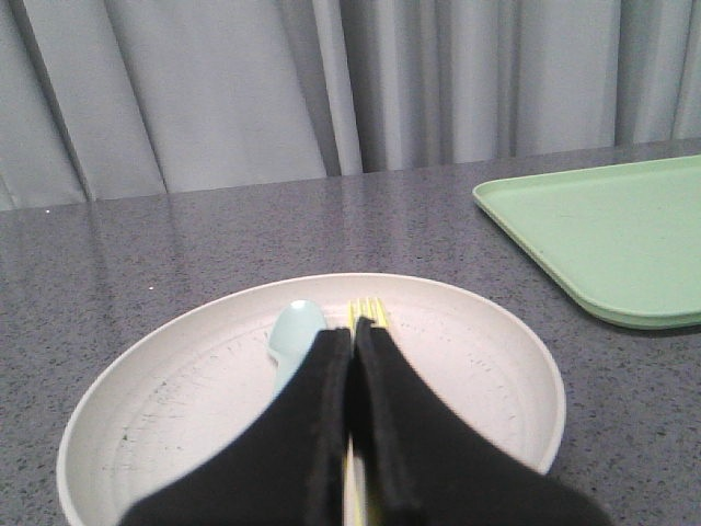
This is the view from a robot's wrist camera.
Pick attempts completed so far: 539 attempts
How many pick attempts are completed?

539 attempts have been completed so far.

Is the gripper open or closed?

The gripper looks closed.

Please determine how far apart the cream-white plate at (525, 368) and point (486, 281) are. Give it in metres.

0.122

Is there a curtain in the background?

Yes, there is.

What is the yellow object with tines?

It is a fork.

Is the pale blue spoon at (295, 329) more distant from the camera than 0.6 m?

No.

